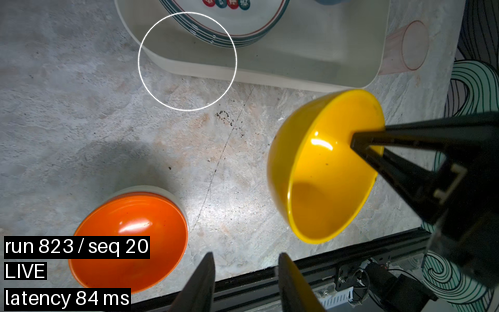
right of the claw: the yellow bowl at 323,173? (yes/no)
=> Yes.
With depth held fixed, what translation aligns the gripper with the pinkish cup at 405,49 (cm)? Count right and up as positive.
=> (26.9, 11.3)
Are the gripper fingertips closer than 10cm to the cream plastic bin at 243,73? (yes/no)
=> No.
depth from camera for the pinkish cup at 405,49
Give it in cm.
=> 29.0
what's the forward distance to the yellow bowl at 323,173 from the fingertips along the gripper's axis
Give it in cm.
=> 9.2
